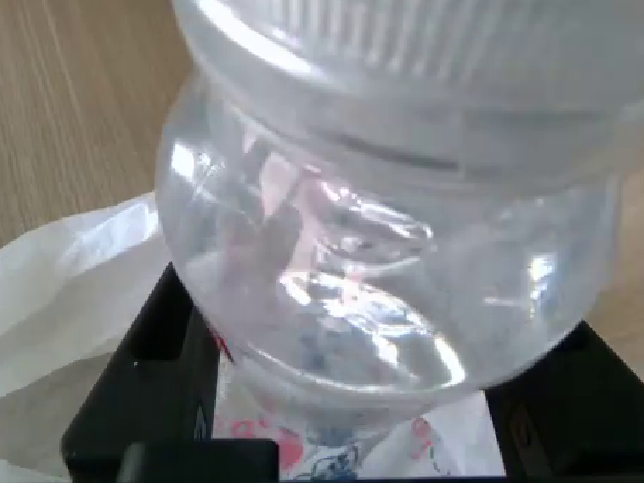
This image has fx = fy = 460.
Query: Depth-wise, the spot at pixel (93, 82) or the spot at pixel (41, 349): which comes first?
1) the spot at pixel (41, 349) 2) the spot at pixel (93, 82)
Result: 1
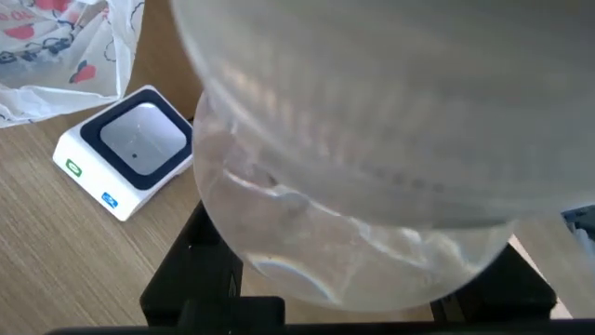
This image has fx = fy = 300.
Query: Depth-wise, the spot at pixel (55, 44) or the scanner at (130, 149): which comes first?
1) the scanner at (130, 149) 2) the spot at pixel (55, 44)
Result: 1
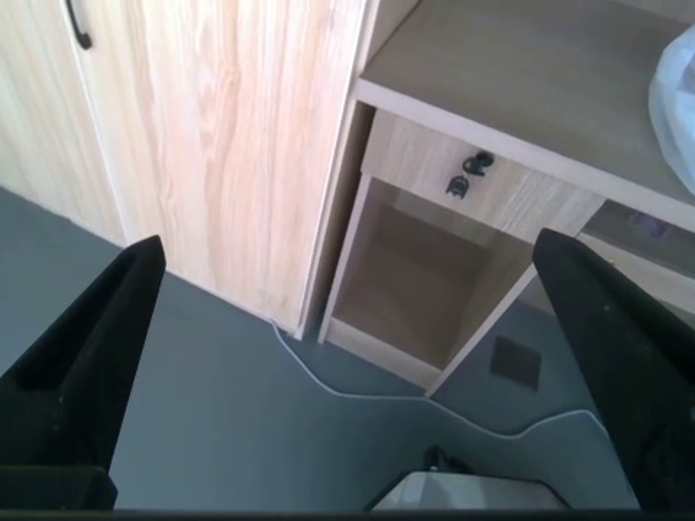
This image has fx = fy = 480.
Query: Depth-wise, the spot at pixel (368, 481) or the spot at pixel (559, 191): which comes first?
1) the spot at pixel (559, 191) 2) the spot at pixel (368, 481)
Result: 1
